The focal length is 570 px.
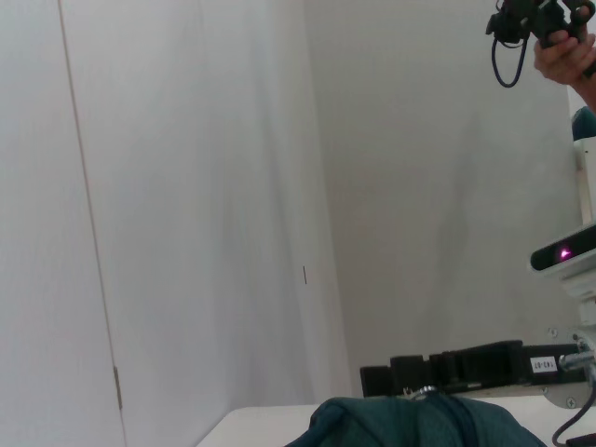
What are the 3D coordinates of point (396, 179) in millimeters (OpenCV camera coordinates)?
(309, -139, 1679)

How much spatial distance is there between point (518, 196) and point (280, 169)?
796 mm

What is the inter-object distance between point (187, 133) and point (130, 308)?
0.286 m

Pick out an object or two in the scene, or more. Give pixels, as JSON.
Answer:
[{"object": "black bar", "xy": [447, 367]}]

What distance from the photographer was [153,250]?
0.681 meters

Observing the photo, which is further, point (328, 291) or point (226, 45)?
point (328, 291)

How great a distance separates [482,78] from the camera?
163.4 cm

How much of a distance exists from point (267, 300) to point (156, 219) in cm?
40.7

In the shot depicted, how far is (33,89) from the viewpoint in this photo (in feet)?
1.686

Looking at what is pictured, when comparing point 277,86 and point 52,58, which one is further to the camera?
point 277,86

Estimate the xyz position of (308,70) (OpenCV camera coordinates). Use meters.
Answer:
(0.048, -0.440, 1.603)

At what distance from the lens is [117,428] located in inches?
22.90

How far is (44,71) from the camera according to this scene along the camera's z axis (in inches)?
20.83

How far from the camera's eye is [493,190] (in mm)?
1651

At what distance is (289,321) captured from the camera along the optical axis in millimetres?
1172

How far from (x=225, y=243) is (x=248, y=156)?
0.688 feet

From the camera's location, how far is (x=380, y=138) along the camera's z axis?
1.676 metres

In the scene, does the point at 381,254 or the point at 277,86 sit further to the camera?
the point at 381,254
